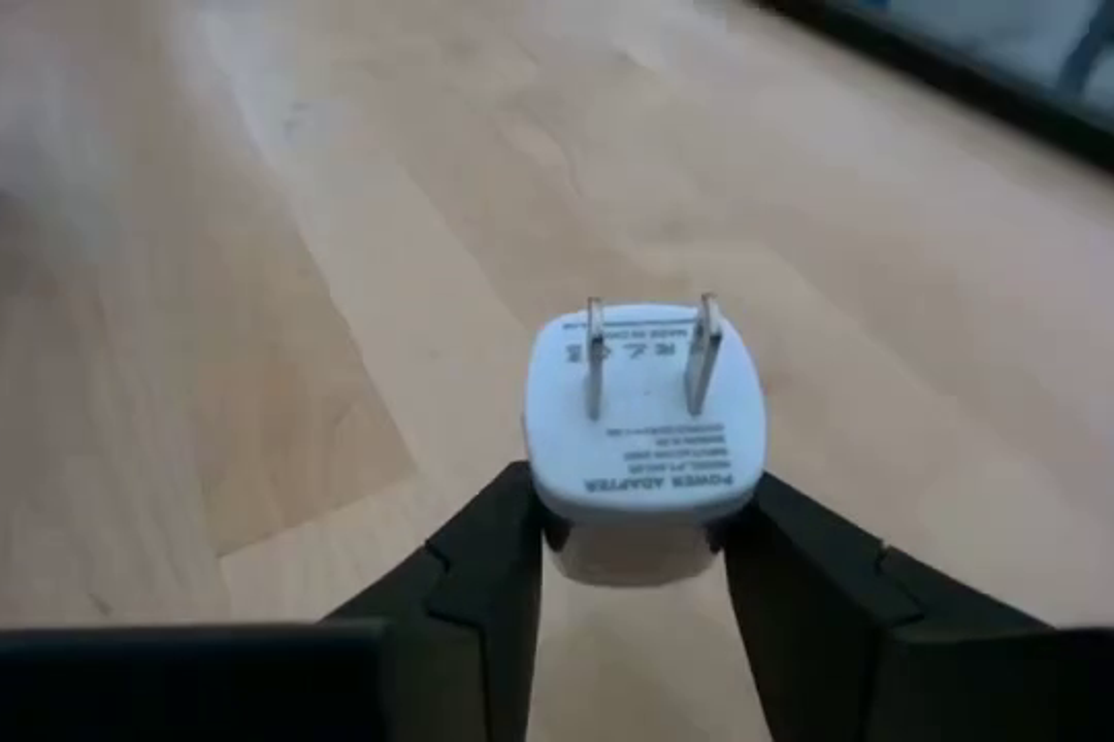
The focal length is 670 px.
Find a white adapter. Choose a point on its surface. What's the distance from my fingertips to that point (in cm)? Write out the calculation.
Where the fingertips would meet: pixel (630, 486), depth: about 10.9 cm
White adapter: pixel (646, 415), depth: about 8.6 cm
Forward = object depth - fingertip depth = 8.6 - 10.9 = -2.3 cm
Right of the fingertips: about 0.0 cm
Down from the fingertips: about -1.3 cm
Total distance = sqrt(forward^2 + right^2 + down^2) = sqrt((-2.3)^2 + 0.0^2 + (-1.3)^2) = 2.6 cm
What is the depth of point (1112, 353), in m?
0.206
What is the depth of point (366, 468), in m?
0.169
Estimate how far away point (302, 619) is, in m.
0.144
